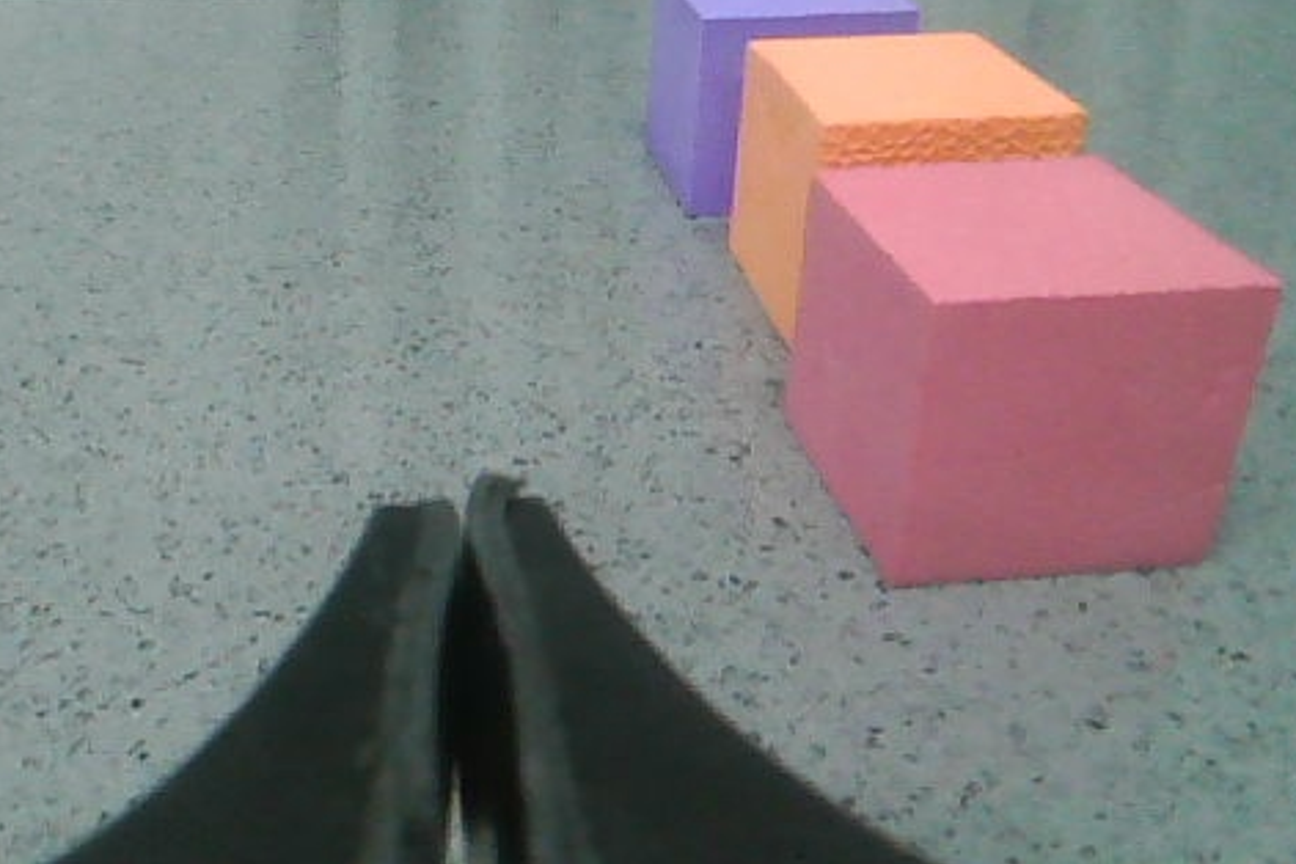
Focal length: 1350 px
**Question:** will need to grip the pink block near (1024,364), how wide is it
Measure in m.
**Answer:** About 0.085 m across.

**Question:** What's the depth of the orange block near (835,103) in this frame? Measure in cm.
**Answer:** Looks like 30.2 cm.

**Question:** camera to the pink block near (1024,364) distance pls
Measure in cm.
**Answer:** Its depth is about 22.5 cm.

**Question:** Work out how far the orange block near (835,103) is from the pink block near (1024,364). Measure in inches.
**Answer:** They're about 3.7 in apart.

